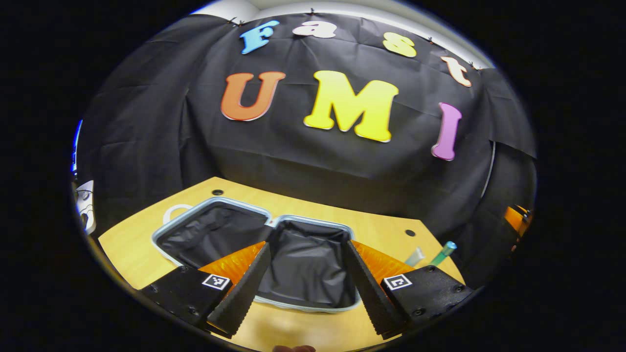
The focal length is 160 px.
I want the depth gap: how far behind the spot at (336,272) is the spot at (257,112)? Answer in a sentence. The spot at (257,112) sits 273mm further back.
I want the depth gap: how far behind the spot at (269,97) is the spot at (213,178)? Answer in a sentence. The spot at (213,178) sits 109mm further back.
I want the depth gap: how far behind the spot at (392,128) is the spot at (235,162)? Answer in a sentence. The spot at (235,162) sits 104mm further back.
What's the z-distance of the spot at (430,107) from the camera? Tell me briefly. Somewhere near 470mm.
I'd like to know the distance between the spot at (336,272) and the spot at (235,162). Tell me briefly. Somewhere around 613mm.
